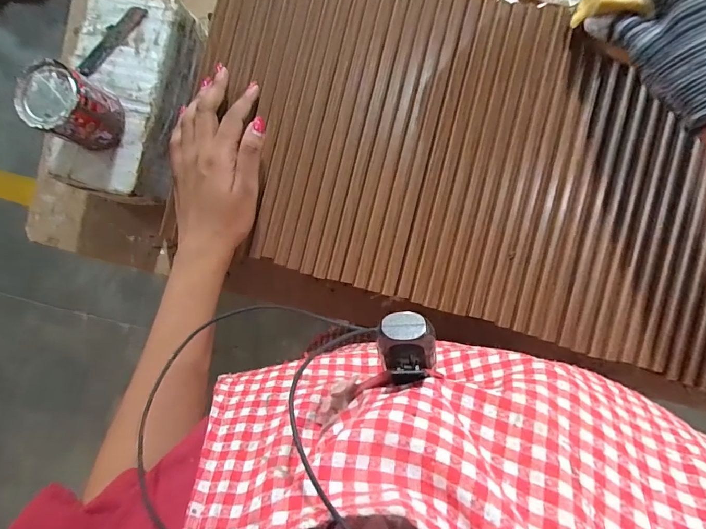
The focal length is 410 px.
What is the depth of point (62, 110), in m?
0.376
